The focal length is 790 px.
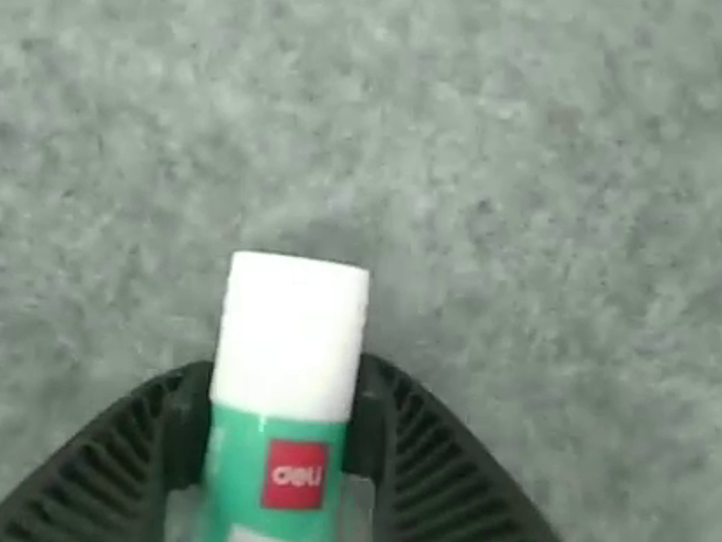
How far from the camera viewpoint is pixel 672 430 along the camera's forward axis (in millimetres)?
135

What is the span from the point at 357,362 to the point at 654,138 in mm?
65

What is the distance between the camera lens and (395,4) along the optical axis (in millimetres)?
127

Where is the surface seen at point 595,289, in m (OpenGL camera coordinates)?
(0.039, -0.003, -0.133)

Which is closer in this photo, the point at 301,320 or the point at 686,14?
the point at 301,320

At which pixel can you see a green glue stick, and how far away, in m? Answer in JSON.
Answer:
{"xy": [294, 312], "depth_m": 0.103}

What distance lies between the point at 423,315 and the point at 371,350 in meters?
0.010

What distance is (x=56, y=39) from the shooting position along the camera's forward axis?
4.67 inches

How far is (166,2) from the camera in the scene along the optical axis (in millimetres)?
121

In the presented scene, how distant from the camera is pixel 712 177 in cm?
13.6

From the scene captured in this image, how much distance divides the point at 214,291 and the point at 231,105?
29 mm

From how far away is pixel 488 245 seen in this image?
130 millimetres

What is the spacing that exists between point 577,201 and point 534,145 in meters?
0.012

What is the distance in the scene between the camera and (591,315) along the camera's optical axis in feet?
0.436

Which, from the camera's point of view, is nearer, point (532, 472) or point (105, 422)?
point (105, 422)

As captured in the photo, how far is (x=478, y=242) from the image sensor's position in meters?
0.130

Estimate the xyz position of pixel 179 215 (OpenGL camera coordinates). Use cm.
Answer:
(-2.8, 0.9, -12.2)
